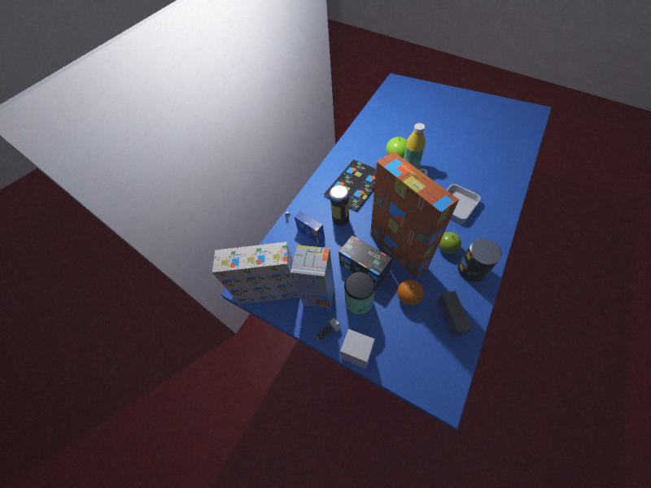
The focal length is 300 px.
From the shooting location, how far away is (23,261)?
82.82 inches

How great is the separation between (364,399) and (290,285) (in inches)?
40.13

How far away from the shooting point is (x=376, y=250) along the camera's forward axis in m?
0.805

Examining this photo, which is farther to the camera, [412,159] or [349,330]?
[412,159]

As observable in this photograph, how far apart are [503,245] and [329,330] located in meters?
0.553

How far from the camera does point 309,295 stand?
0.743 meters

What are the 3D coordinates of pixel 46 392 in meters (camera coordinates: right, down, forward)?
(-1.500, 0.799, 1.623)

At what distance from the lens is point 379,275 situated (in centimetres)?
76.7

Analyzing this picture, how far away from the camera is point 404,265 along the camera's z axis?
84.4 centimetres

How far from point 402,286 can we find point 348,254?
0.525 ft

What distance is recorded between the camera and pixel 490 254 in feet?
2.395

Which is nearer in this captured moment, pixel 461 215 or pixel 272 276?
pixel 272 276

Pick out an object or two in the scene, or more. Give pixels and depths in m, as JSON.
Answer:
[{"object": "box", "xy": [309, 227], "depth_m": 0.869}, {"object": "can", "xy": [479, 259], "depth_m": 0.726}, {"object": "block", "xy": [356, 348], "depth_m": 0.670}, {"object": "bottle", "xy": [415, 145], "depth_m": 0.929}]

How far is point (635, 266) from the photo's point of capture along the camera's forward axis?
5.691 feet

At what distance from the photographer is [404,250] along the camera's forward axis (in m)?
0.794

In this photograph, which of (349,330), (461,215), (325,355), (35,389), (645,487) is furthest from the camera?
(35,389)

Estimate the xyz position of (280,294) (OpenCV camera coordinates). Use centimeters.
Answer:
(-12.0, 13.6, 80.4)

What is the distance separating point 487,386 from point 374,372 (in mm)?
1088
